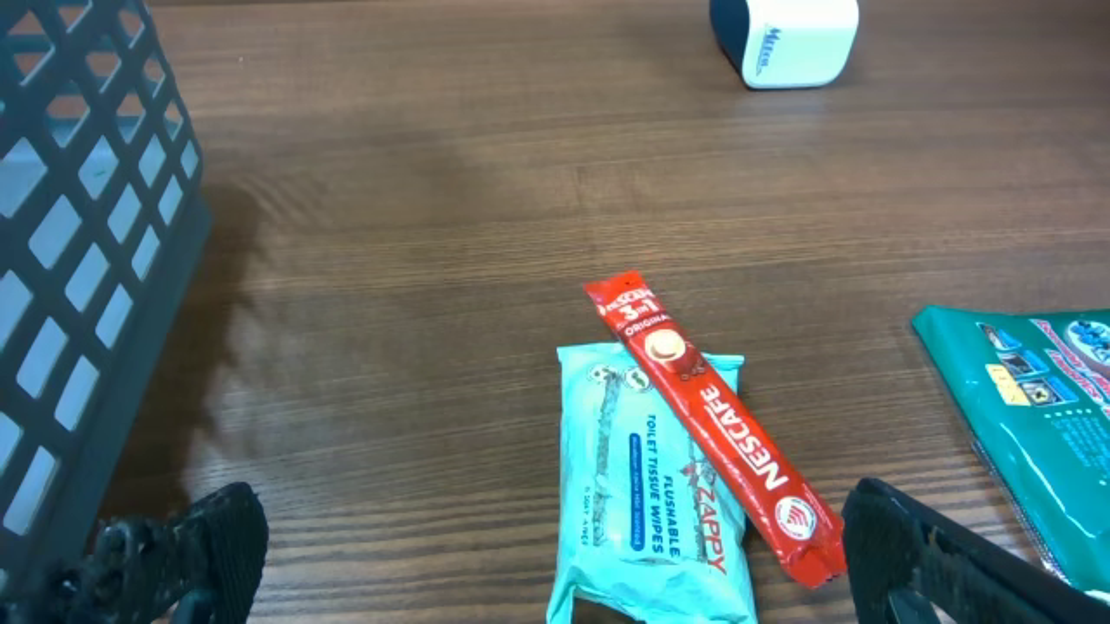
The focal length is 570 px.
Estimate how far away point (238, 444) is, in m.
0.25
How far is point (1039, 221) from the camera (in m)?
0.36
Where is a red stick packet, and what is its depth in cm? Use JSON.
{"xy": [800, 526], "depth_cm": 19.8}
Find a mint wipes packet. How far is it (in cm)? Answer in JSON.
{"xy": [652, 562], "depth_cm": 18.8}
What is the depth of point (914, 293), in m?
0.32
